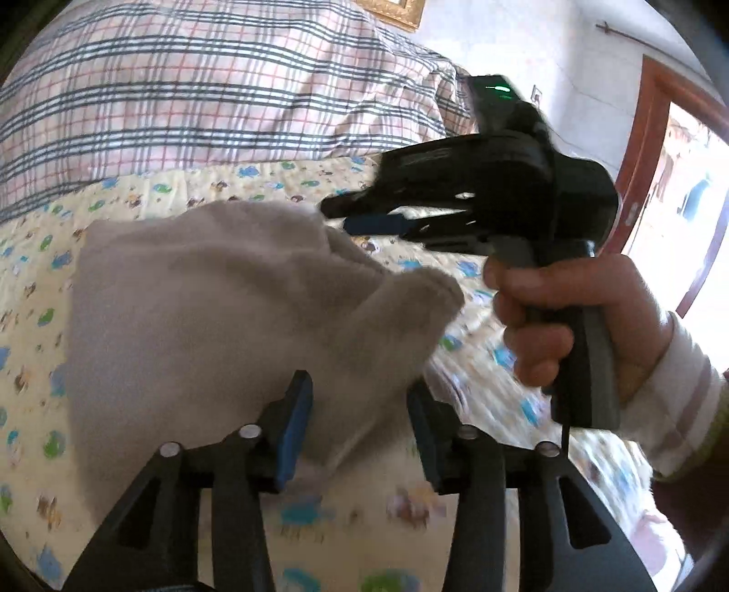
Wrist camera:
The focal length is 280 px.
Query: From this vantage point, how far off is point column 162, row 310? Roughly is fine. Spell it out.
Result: fifteen centimetres
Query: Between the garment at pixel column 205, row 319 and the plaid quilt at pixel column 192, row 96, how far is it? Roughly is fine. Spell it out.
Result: thirty-seven centimetres
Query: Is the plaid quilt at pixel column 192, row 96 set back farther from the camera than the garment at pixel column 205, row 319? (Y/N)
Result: Y
